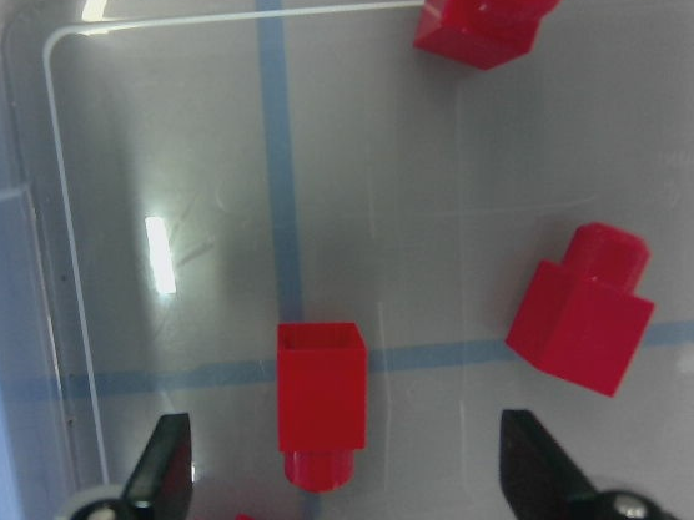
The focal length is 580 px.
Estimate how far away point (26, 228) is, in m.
0.216
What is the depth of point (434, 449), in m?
0.240
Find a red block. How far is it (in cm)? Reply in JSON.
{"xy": [582, 321], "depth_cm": 19.8}
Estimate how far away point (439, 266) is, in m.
0.228
